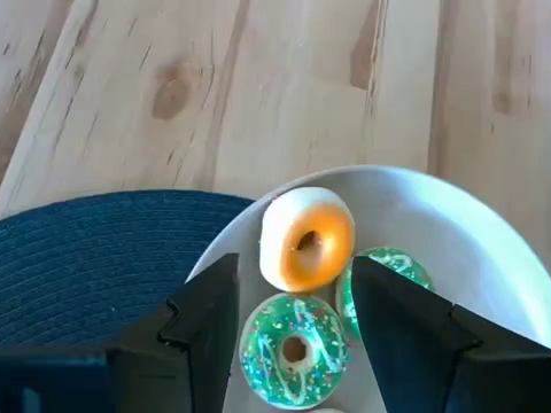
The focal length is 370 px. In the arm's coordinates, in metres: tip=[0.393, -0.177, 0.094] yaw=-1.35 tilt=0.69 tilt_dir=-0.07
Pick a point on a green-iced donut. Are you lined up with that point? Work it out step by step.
Green-iced donut: pixel (293, 340)
Spot straight below the gripper: (256, 295)
Offset right in the picture: about 0.017 m
Offset up in the picture: about -0.021 m
Picture right, in the arm's axes = (cos(yaw), sin(yaw)) = (cos(-1.35), sin(-1.35)) = (0.219, -0.976)
Picture up, in the arm's axes = (-sin(yaw), cos(yaw)) = (0.976, 0.219)
Move = offset right * picture right + offset up * picture up = 0.017 * (0.219, -0.976) + (-0.021) * (0.976, 0.219) = (-0.017, -0.021) m
New position = tip + move = (0.393, -0.177) + (-0.017, -0.021) = (0.376, -0.198) m
Length of the move = sqrt((-0.017)^2 + (-0.021)^2) = 0.027 m
Lined up (within 0.02 m)? 0.027 >= 0.02, so no
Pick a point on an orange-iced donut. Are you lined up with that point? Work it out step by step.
Orange-iced donut: pixel (304, 240)
Spot straight below the gripper: (256, 295)
Offset right in the picture: about 0.020 m
Offset up in the picture: about 0.023 m
Picture right, in the arm's axes = (cos(yaw), sin(yaw)) = (cos(-1.35), sin(-1.35)) = (0.219, -0.976)
Picture up, in the arm's axes = (-sin(yaw), cos(yaw)) = (0.976, 0.219)
Move = offset right * picture right + offset up * picture up = 0.020 * (0.219, -0.976) + 0.023 * (0.976, 0.219) = (0.027, -0.014) m
New position = tip + move = (0.393, -0.177) + (0.027, -0.014) = (0.420, -0.191) m
Length of the move = sqrt(0.027^2 + (-0.014)^2) = 0.030 m
Lined up (within 0.02 m)? 0.030 >= 0.02, so no
